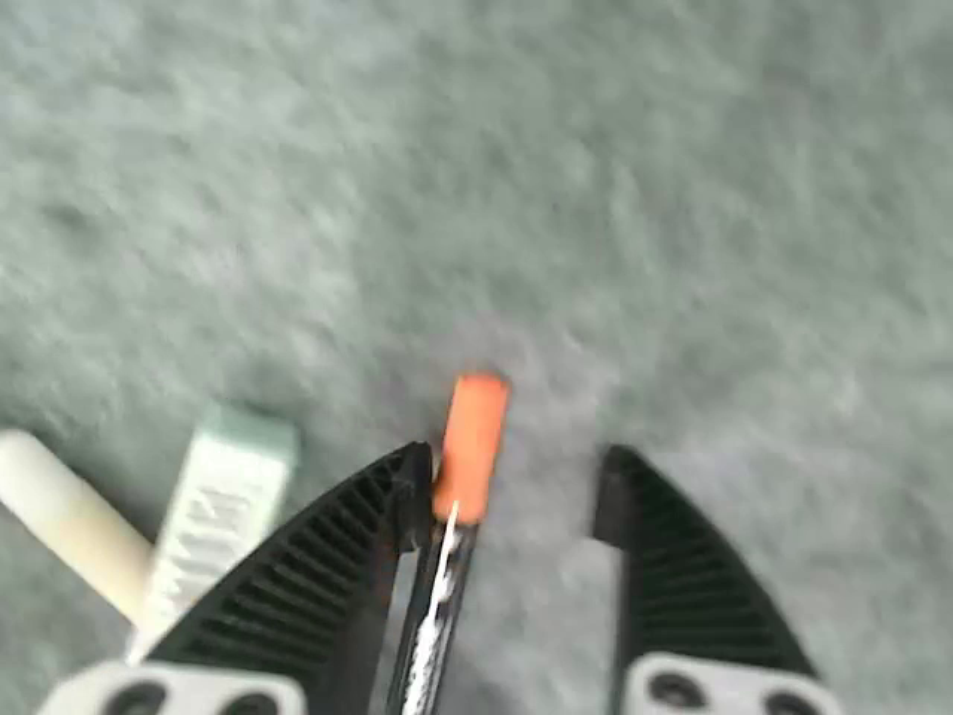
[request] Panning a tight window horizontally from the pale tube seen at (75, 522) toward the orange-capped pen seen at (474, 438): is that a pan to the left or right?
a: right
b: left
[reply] a: right
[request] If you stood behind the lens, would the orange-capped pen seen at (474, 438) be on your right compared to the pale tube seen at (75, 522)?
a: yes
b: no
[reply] a: yes
